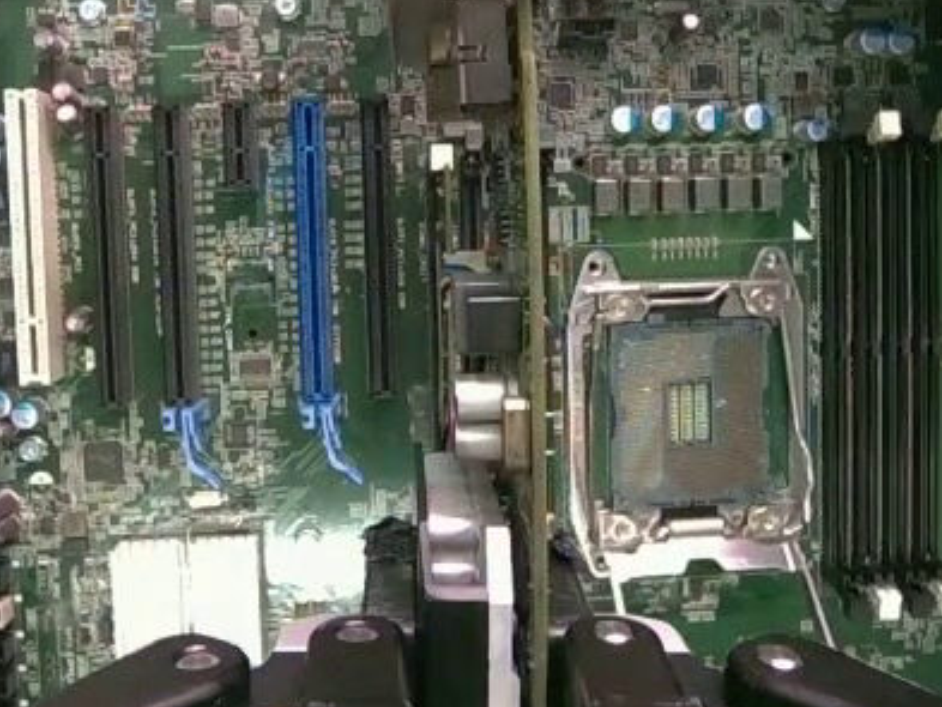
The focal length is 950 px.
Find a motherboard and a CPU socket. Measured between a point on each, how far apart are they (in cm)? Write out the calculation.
Motherboard: at (212, 214), depth ≈ 28.7 cm
CPU socket: at (686, 370), depth ≈ 29.6 cm
Difference in the image plane ≈ 15.4 cm
Depth difference = 29.6 - 28.7 = 0.9 cm
Straight-line distance = √(difference in the image plane² + depth difference²) = √(15.4² + 0.9²) = 15.4 cm
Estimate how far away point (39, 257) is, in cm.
27.3
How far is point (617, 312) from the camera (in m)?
0.291
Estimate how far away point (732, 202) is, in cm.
29.1
